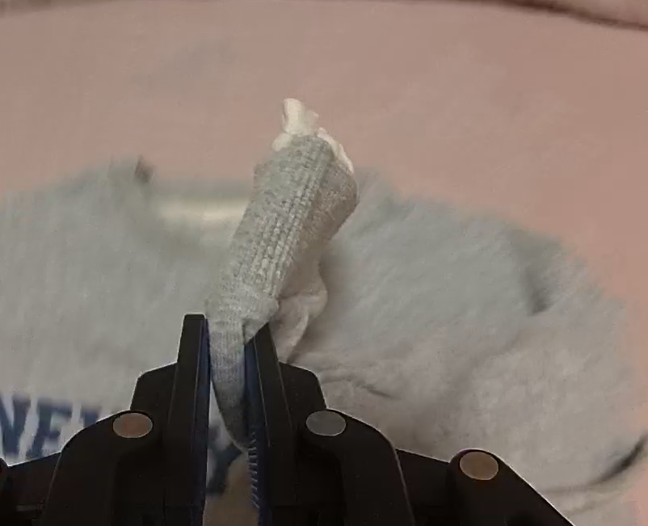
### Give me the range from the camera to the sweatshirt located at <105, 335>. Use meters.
0.236

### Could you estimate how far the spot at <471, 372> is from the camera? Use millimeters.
228

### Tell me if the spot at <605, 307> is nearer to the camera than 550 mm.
Yes

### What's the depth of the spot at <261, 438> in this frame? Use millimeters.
81

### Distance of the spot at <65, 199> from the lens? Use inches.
11.2

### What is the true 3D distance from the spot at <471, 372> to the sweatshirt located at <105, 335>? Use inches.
7.1

